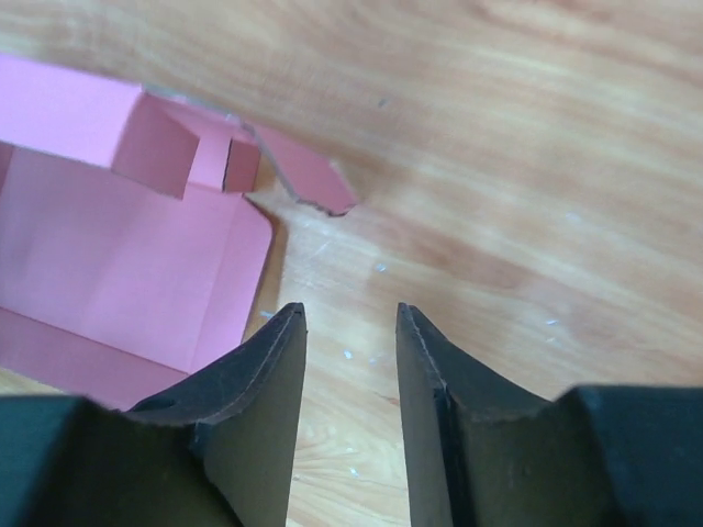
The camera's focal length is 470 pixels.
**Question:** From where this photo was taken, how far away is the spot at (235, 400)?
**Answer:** 7.6 centimeters.

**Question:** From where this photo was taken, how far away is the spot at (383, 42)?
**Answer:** 17.9 centimeters.

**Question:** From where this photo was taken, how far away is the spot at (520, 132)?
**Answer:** 17.4 centimeters.

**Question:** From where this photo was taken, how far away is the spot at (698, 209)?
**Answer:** 16.6 centimeters.

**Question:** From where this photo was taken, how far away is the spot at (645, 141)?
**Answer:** 16.6 centimeters.

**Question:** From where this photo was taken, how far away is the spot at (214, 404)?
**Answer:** 7.3 centimeters.

